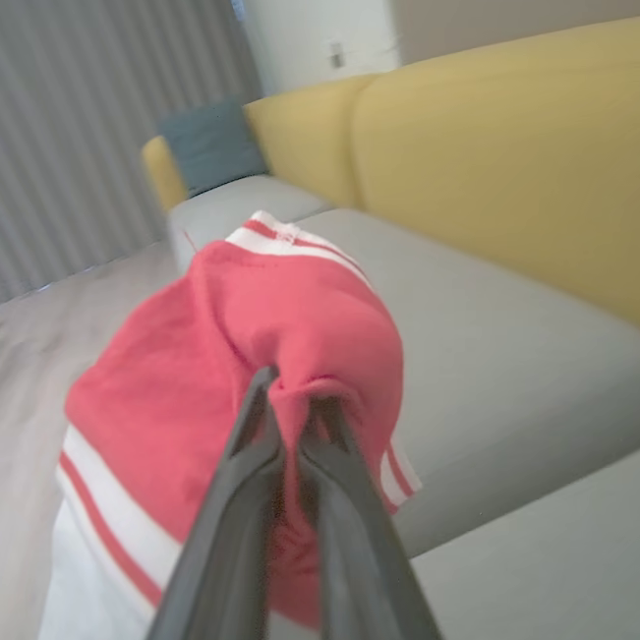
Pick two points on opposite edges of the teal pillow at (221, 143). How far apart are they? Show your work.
True size ≈ 41.9 cm
Opposite edges: (176, 162), (250, 132)
Size in pixels = √((250 - 176)² + (162 - 132)²) = 80 px
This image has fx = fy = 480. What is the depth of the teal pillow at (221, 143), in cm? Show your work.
Distance = focal length × true size / size in pixels = 480 × 41.9 / 80 = 251.4 cm
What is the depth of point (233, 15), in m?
3.071
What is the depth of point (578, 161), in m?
0.675
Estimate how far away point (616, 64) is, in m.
0.601
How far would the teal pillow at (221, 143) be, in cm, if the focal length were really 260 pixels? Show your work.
Distance = focal length × true size / size in pixels = 260 × 41.9 / 80 = 136.2 cm
